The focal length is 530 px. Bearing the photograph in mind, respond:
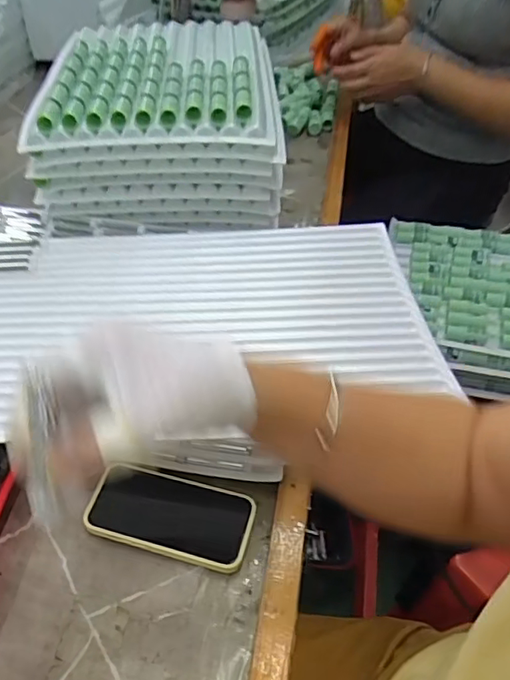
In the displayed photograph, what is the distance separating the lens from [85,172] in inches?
26.47

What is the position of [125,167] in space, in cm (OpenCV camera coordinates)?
(-16.2, -20.8, 67.5)

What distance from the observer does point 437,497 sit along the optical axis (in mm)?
352

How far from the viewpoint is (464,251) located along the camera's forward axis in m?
0.994

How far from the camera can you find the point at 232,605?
41.7 cm

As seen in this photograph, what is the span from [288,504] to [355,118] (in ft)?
2.983

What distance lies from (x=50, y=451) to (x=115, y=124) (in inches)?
20.46

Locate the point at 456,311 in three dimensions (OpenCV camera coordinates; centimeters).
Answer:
(30.4, -3.6, 87.5)

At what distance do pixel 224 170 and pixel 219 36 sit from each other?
0.385m

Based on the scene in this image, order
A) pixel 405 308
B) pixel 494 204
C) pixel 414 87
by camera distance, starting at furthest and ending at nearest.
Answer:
pixel 494 204
pixel 414 87
pixel 405 308

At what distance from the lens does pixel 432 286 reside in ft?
3.011

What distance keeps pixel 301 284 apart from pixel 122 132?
0.918 feet

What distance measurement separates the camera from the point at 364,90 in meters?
1.042

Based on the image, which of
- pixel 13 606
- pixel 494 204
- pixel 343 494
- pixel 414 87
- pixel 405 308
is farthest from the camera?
pixel 494 204

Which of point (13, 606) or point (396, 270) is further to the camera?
point (396, 270)

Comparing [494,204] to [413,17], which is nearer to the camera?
[413,17]

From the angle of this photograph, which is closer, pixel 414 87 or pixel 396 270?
pixel 396 270

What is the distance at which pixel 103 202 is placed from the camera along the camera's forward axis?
2.309ft

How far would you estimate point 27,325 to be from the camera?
52.9cm

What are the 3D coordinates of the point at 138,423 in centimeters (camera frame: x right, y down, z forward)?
(-5.3, 3.8, 23.4)

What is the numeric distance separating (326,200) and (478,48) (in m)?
0.415

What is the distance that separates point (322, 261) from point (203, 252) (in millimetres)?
137

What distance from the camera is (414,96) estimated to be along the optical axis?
1.075m
